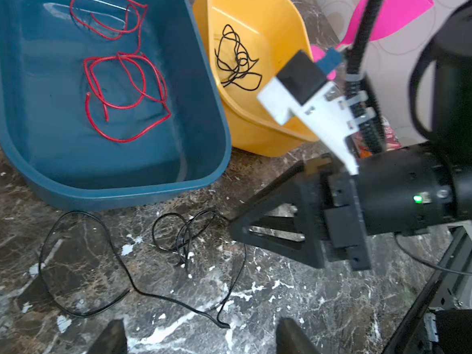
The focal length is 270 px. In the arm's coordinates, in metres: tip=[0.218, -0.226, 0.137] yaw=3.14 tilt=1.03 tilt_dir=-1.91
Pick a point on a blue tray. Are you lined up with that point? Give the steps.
Blue tray: at (84, 172)
Going straight down, the gripper lands at: (112, 335)
Gap right in the image ≈ -0.039 m
Gap up in the image ≈ 0.111 m
Image right, in the arm's axes = (cos(yaw), sin(yaw)) = (cos(3.14), sin(3.14)) = (-1.000, 0.002)
Image up, in the arm's axes = (-sin(yaw), cos(yaw)) = (-0.002, -1.000)
Move = gap right * image right + gap up * image up = -0.039 * (-1.000, 0.002) + 0.111 * (-0.002, -1.000) = (0.039, -0.111) m
New position = tip + move = (0.218, -0.226) + (0.039, -0.111) = (0.257, -0.337) m
Distance to move = sqrt(0.039^2 + (-0.111)^2) = 0.118 m
Lined up (within 0.02 m)? 0.118 >= 0.02, so no
